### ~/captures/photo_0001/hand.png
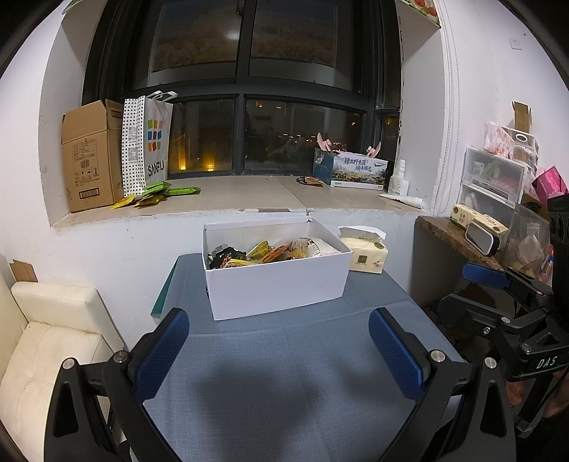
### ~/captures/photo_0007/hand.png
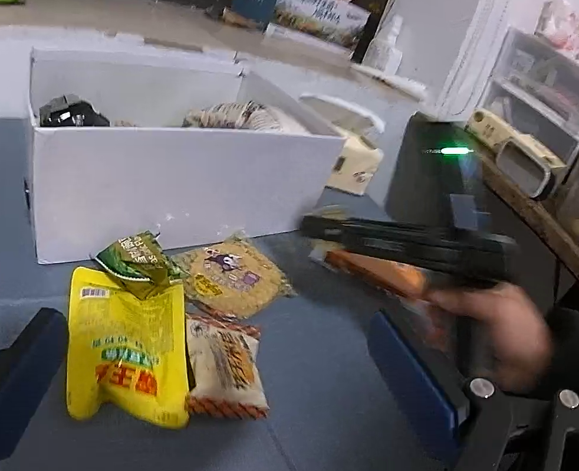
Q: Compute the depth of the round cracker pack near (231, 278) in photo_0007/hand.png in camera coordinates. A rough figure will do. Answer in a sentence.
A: The round cracker pack near (231, 278) in photo_0007/hand.png is at a depth of 291 mm.
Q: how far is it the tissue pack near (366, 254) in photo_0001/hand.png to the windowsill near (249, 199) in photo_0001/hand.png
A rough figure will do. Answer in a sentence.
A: The distance separating the tissue pack near (366, 254) in photo_0001/hand.png and the windowsill near (249, 199) in photo_0001/hand.png is roughly 395 mm.
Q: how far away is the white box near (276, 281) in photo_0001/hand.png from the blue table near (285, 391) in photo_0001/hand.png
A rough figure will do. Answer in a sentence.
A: The distance of the blue table near (285, 391) in photo_0001/hand.png from the white box near (276, 281) in photo_0001/hand.png is about 195 mm.
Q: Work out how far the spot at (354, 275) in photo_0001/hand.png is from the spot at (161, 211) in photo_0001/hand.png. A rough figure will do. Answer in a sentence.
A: From the spot at (354, 275) in photo_0001/hand.png to the spot at (161, 211) in photo_0001/hand.png it is 574 mm.
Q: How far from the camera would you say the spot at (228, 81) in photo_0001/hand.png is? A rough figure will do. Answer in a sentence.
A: The camera is separated from the spot at (228, 81) in photo_0001/hand.png by 817 mm.
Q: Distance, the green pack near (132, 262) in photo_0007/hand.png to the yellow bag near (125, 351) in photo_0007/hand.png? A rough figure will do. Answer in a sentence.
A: From the green pack near (132, 262) in photo_0007/hand.png to the yellow bag near (125, 351) in photo_0007/hand.png it is 69 mm.
